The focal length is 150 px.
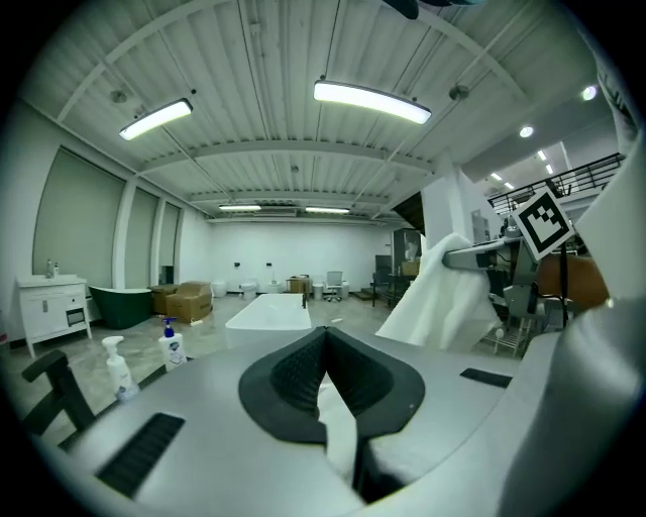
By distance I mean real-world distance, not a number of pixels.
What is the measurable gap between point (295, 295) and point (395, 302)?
6.798 ft

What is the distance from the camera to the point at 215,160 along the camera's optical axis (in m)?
2.181

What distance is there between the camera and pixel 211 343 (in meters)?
1.624

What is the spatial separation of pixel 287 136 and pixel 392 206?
127.95 inches

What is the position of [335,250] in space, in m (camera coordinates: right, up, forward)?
(0.404, 0.129, 5.338)

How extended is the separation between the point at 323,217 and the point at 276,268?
2.343 m

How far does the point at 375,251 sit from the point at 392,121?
4.465 metres

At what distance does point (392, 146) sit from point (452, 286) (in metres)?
2.719

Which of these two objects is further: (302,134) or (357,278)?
(357,278)

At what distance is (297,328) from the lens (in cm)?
117.1

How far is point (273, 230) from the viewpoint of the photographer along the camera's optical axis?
5075 mm

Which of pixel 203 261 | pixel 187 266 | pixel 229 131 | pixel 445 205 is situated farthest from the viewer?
pixel 203 261

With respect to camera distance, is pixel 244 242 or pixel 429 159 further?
pixel 244 242

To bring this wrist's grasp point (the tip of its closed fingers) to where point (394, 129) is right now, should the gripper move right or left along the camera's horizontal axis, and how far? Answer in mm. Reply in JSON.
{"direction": "right", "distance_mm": 972}

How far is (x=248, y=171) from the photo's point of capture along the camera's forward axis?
2697mm

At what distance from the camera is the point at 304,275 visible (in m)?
5.149

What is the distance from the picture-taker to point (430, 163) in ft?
7.455

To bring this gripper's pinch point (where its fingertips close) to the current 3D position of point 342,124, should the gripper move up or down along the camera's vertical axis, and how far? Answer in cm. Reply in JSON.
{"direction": "up", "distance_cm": 180.0}

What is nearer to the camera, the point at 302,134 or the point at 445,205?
the point at 302,134

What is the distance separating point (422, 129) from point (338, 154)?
1289 millimetres

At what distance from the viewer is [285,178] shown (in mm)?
3090

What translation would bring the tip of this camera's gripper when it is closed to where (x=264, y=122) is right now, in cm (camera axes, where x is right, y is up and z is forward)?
(-78.3, 178.5, 145.4)

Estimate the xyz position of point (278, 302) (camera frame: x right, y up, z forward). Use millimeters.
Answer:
(-737, -768, 2337)

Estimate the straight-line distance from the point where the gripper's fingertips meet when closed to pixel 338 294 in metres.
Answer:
4.786

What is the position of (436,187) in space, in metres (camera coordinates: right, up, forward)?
(2.330, 1.397, 2.608)

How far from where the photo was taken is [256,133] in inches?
69.19

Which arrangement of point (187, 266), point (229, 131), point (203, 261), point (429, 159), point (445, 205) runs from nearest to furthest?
point (229, 131)
point (429, 159)
point (445, 205)
point (187, 266)
point (203, 261)
